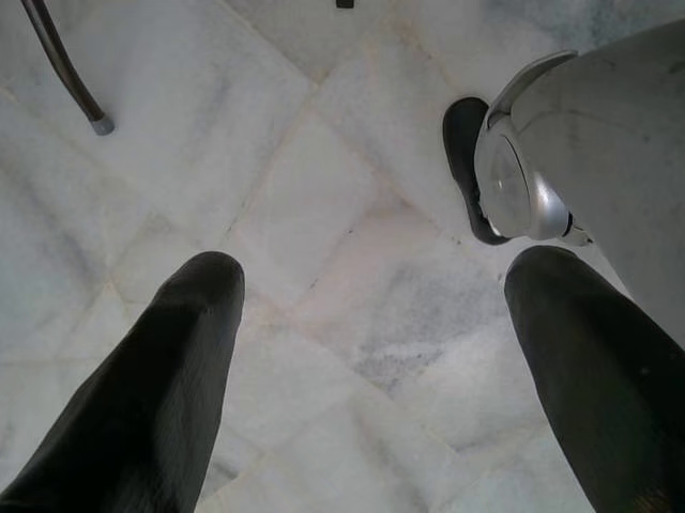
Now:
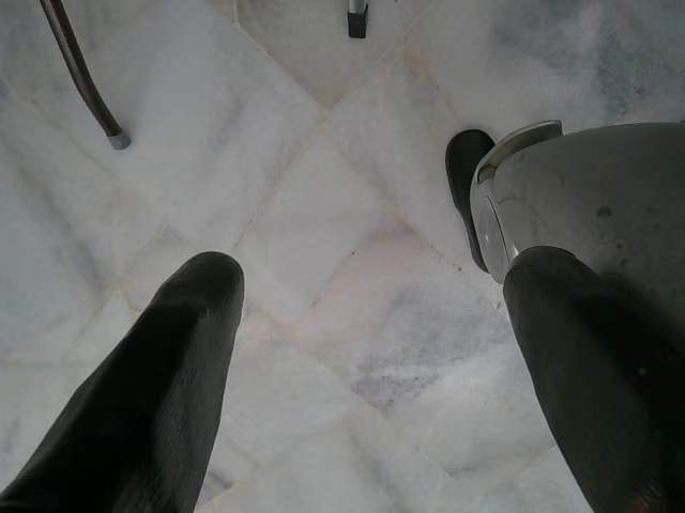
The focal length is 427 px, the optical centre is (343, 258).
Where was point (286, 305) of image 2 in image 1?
[284, 288]
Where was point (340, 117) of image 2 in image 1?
[331, 91]
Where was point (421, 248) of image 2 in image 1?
[419, 223]
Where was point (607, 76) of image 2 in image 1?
[601, 38]
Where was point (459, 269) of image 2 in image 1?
[459, 243]
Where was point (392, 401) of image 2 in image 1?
[396, 380]
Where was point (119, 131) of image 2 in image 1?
[101, 116]
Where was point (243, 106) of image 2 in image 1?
[230, 84]
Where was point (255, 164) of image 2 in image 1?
[245, 144]
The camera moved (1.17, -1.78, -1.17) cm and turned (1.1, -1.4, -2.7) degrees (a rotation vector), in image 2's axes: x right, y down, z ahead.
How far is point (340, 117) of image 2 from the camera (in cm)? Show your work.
In image 1: (331, 91)
Lens distortion: small
Corrected for the turn = (331, 91) rotated by (-1.1, 1.4, 2.7) degrees = (349, 100)
Shift in y = 100 - 117 = -17 px
Pixels from centre = 100 - 258 = -158 px
Depth = (focal length * move down - pixels from centre * move ahead) / shift = (427 * (-1.78) - (-158) * (-1.17)) / (-17) = (-760.06 - 184.86) / (-17) = -944.92 / (-17) = 55.6 cm
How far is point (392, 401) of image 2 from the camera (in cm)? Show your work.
In image 1: (396, 380)
Lens distortion: small
Corrected for the turn = (396, 380) rotated by (-1.1, 1.4, 2.7) degrees = (401, 392)
Shift in x = 401 - 392 = 9 px, too small to triangulate
Depth ≈ 64.5 cm
